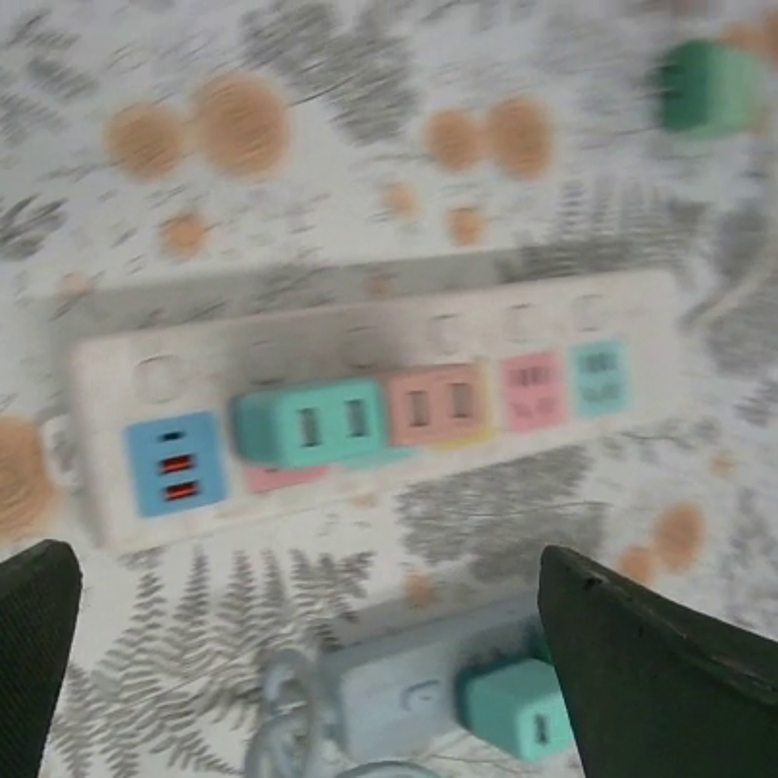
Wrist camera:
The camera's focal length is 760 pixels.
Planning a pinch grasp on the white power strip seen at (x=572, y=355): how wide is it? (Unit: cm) 7.5 cm.
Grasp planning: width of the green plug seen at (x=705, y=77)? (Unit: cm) 5.4 cm.
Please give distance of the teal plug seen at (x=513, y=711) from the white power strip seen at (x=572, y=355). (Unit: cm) 16.4 cm.
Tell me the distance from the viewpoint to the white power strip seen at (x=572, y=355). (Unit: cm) 35.2 cm.
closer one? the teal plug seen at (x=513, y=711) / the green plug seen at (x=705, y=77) The teal plug.
